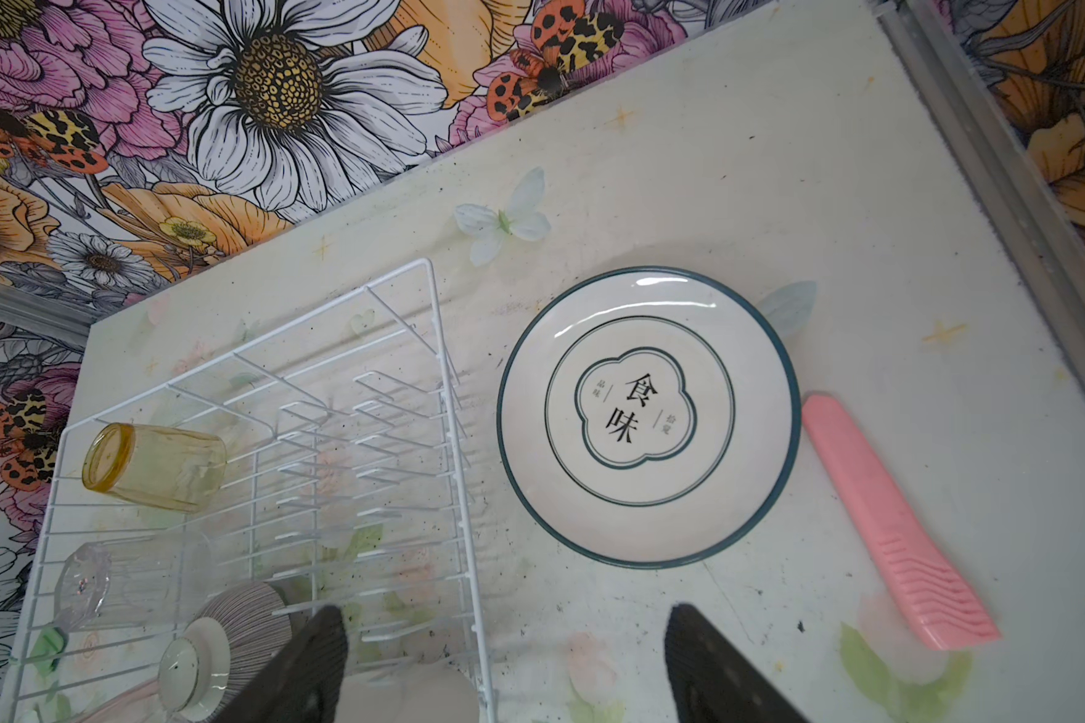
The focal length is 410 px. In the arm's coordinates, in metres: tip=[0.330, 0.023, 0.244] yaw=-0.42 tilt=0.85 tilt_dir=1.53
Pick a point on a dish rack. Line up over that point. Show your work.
Dish rack: pixel (338, 517)
Spot straight below the gripper: (619, 566)
Offset right in the image ≈ -0.273 m
Offset up in the image ≈ 0.036 m
Image right, in the arm's axes = (cos(yaw), sin(yaw)) = (cos(-0.42), sin(-0.42)) = (0.913, -0.408)
Image up, in the arm's axes = (-sin(yaw), cos(yaw)) = (0.408, 0.913)
Move = offset right × image right + offset up × image up = -0.273 × (0.913, -0.408) + 0.036 × (0.408, 0.913) = (-0.235, 0.144) m
Target = tip + move = (0.330, 0.023) + (-0.235, 0.144) = (0.095, 0.167) m
Length of the move = √((-0.235)² + 0.144²) = 0.276 m
Lined up before the move (within 0.02 m)? 0.276 ≥ 0.02, so no
